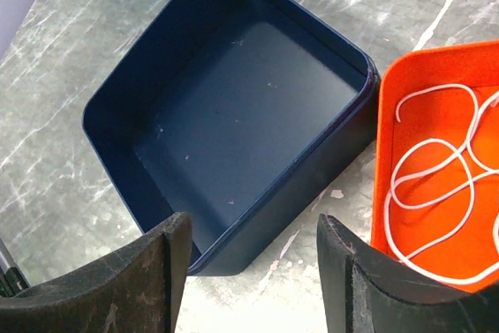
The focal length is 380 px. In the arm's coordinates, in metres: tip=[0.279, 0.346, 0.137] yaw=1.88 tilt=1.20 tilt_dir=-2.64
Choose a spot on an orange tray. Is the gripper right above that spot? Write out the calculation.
Orange tray: pixel (427, 71)
Where the gripper would land: (342, 251)
Offset right in the image ≈ 0.066 m
Offset up in the image ≈ 0.099 m
Image right, in the arm's axes = (cos(yaw), sin(yaw)) = (cos(1.88), sin(1.88)) = (-0.304, 0.953)
Image up, in the arm's axes = (-sin(yaw), cos(yaw)) = (-0.953, -0.304)
Move = offset right × image right + offset up × image up = 0.066 × (-0.304, 0.953) + 0.099 × (-0.953, -0.304) = (-0.114, 0.033) m
Target = tip + move = (0.279, 0.346) + (-0.114, 0.033) = (0.165, 0.379) m
Length of the move = √((-0.114)² + 0.033²) = 0.119 m
Lined up (within 0.02 m)? 0.119 ≥ 0.02, so no
